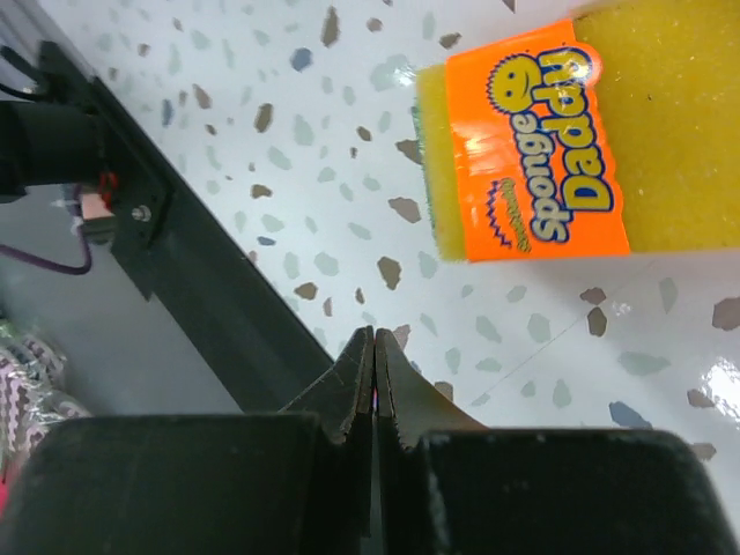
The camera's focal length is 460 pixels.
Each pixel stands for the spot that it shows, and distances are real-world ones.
How much is the distance from the spot at pixel column 720, row 414 to the spot at pixel column 106, row 409?
Answer: around 0.572 metres
What's the 3D distance the spot at pixel column 201, row 235 to the spot at pixel column 193, row 100?
Answer: around 0.097 metres
how far the spot at pixel column 334, row 119 from the spot at pixel column 486, row 82
Answer: around 0.133 metres
